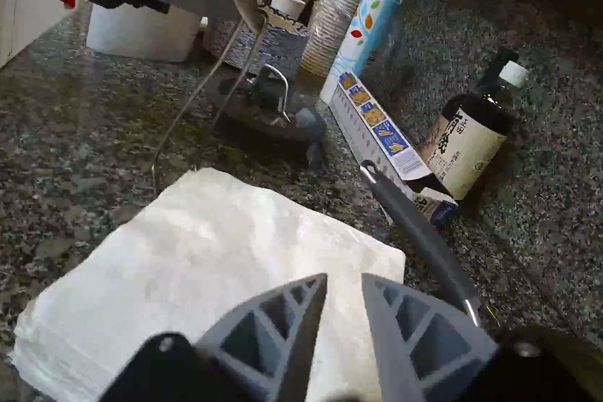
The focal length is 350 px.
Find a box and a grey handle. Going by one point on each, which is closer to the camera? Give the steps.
Box: pixel (375, 138), depth ≈ 43.0 cm
Grey handle: pixel (458, 289), depth ≈ 26.0 cm
Compare the depths: 26.0 < 43.0
Closer: grey handle
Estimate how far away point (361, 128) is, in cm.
48.1
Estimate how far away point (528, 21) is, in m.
0.480
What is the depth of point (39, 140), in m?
0.255
